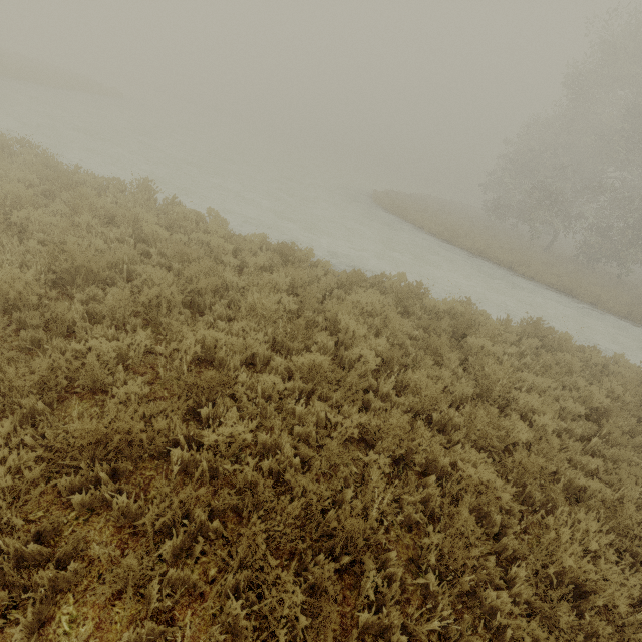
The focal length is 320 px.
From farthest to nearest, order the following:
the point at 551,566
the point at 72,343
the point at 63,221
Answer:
the point at 63,221 → the point at 72,343 → the point at 551,566

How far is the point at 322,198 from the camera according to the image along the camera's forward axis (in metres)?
20.5

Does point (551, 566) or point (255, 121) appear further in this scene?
point (255, 121)

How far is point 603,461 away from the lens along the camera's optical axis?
553 cm

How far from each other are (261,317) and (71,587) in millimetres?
3953

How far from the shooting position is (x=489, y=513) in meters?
3.86

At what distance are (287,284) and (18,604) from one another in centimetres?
556

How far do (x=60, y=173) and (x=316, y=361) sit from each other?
8.74 m

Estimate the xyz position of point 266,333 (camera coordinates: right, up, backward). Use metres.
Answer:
(-0.95, -0.22, -5.58)

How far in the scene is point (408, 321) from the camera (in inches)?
313

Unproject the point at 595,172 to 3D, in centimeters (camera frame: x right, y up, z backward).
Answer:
(2117, 1149, -2477)

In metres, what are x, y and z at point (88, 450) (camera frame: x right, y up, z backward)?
(-2.17, -1.21, -2.99)

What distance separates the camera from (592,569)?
3521mm

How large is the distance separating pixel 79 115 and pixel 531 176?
33.2 metres

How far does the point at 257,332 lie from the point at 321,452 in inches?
87.4

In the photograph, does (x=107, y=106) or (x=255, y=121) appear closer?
(x=107, y=106)

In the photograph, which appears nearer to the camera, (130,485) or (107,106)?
(130,485)

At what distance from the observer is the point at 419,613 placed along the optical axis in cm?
275

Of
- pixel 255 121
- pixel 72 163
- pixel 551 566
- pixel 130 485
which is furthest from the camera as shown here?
pixel 255 121

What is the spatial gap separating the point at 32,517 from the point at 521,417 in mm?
6914

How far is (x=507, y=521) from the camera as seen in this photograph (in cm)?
399

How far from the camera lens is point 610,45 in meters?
21.0

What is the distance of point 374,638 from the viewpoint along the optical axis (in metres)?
2.72
